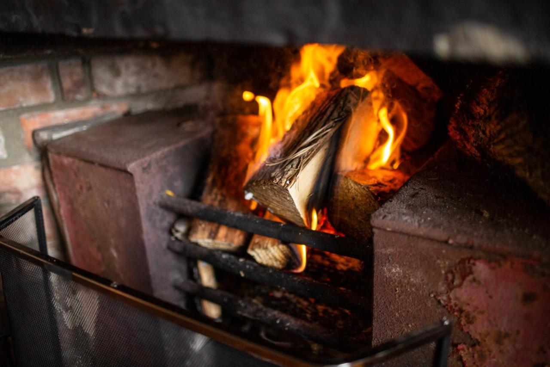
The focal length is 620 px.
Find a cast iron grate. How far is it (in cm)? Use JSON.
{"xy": [271, 274], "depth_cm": 80.1}
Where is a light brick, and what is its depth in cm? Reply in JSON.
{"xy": [145, 73], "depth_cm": 103.4}
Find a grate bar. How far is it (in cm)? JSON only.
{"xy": [268, 227], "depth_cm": 77.0}
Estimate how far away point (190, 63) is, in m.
1.082
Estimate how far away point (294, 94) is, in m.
0.915
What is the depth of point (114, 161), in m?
0.829
